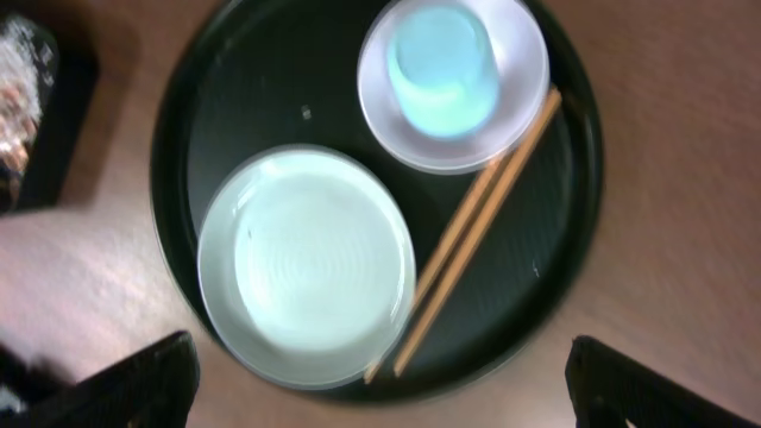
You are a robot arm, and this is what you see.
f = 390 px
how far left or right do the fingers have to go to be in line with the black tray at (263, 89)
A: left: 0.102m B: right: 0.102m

A

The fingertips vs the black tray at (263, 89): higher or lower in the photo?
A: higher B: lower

B

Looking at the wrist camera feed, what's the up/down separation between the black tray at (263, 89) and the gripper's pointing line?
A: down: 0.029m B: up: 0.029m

B

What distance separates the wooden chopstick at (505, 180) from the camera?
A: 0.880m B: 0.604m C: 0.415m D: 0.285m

D

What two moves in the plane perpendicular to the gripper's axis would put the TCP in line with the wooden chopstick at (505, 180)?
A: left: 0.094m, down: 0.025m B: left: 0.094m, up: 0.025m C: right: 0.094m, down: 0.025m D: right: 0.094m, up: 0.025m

C

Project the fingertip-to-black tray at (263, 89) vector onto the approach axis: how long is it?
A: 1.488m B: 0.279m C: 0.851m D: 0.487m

B

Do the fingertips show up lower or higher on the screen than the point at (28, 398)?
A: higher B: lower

A

